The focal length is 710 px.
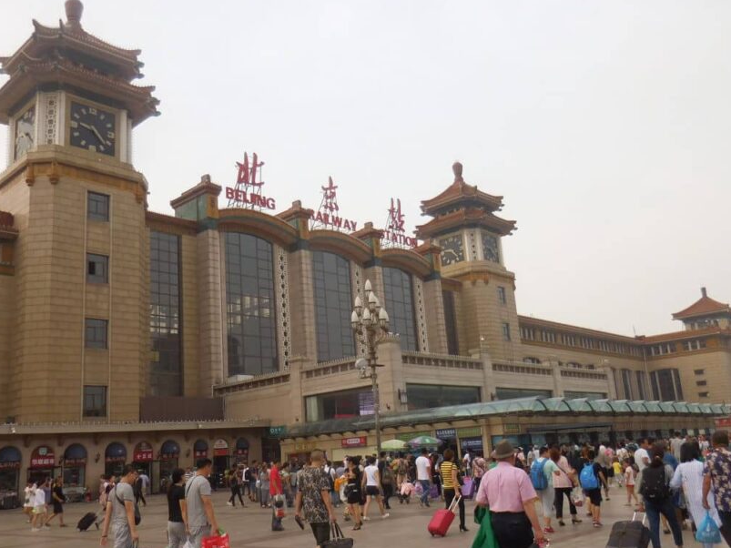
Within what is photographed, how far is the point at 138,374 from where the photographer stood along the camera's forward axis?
4354cm

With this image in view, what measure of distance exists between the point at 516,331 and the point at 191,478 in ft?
216

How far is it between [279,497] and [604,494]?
1196 cm

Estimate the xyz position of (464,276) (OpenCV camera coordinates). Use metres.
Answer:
(10.17, 0.26, 72.82)

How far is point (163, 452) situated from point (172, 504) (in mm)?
32755

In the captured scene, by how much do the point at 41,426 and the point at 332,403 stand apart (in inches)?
671

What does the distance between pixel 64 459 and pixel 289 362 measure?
51.0 ft

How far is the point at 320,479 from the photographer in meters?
11.1

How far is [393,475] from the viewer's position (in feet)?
97.1

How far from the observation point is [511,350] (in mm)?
72433

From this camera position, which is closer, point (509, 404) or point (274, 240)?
point (509, 404)

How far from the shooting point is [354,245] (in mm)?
60758

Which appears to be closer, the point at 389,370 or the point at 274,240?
the point at 389,370

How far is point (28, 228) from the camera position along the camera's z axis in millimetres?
41953

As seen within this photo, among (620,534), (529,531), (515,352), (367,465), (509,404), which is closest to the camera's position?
(529,531)

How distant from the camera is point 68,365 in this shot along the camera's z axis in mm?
40200

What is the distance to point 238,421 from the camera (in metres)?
45.2

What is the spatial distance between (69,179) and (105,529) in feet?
119

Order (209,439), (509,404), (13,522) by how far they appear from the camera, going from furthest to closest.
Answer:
(209,439) → (509,404) → (13,522)

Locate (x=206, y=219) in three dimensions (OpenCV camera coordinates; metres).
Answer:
(-11.71, -3.97, 51.54)

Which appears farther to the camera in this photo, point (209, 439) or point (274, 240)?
point (274, 240)

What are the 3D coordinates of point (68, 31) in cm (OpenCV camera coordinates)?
(-1927, -1574, 4538)

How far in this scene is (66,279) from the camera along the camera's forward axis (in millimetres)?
41558
